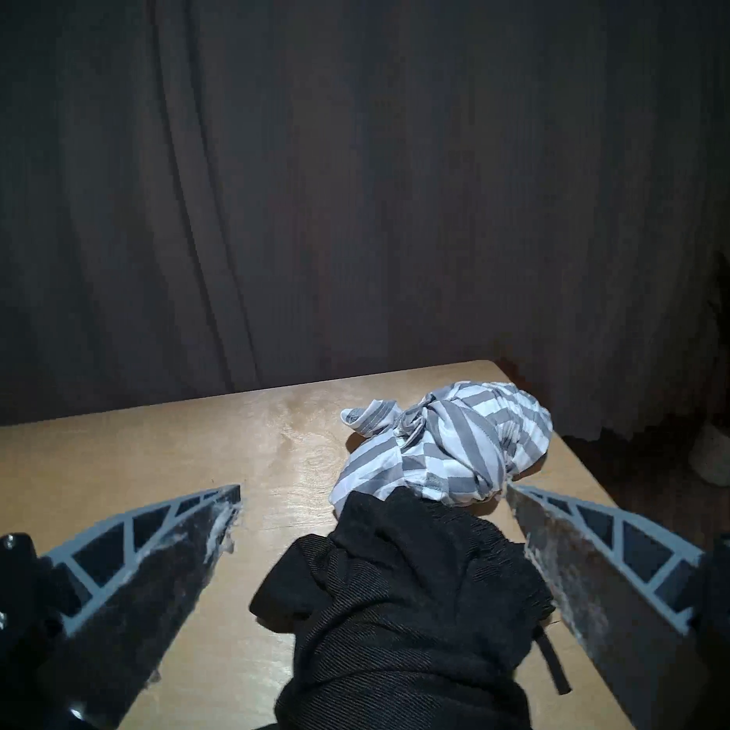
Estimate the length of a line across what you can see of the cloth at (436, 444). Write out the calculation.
True size ≈ 21.2 cm
Endpoints: (353, 451), (550, 435)
Size in the image = √((550 - 353)² + (451 - 435)²) = 198 px
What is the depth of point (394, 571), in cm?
22.0
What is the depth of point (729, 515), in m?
1.143
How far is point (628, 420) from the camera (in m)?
1.485
